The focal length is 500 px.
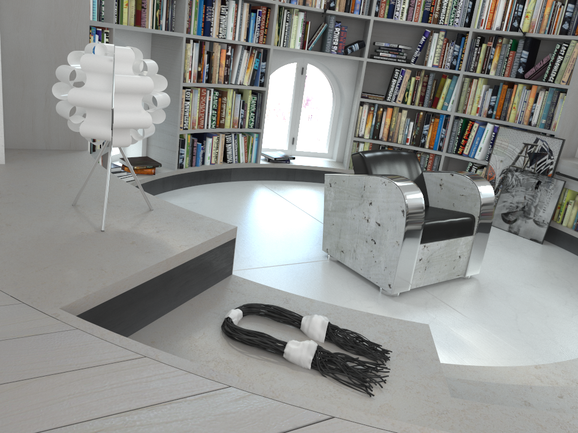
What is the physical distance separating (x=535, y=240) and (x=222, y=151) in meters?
2.83

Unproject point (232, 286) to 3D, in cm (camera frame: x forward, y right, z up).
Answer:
(162, -18, -27)

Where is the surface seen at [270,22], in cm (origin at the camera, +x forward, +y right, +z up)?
(453, -17, 162)

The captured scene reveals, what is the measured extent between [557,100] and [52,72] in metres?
3.85

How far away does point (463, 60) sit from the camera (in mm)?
4596

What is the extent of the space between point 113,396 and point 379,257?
2201mm

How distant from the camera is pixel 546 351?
8.20ft

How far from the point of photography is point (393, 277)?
2.79 m

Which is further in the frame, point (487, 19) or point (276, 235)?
point (487, 19)

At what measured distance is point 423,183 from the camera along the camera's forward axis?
133 inches

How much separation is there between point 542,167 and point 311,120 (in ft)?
94.1

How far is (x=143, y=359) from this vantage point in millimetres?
923

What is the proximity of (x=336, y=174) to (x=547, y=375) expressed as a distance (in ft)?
5.28

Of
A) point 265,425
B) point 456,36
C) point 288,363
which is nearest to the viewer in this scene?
point 265,425

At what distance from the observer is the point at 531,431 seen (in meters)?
1.13

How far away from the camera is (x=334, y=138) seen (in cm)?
551

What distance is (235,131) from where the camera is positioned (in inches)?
182

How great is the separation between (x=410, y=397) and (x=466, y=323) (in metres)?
1.63

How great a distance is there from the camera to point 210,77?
428cm

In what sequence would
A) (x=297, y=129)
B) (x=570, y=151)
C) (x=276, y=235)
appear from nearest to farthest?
(x=276, y=235)
(x=570, y=151)
(x=297, y=129)

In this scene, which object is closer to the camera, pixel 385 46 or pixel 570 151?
pixel 570 151

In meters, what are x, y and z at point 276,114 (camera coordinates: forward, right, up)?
(31.64, -0.80, 5.53)

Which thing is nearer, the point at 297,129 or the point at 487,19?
the point at 487,19
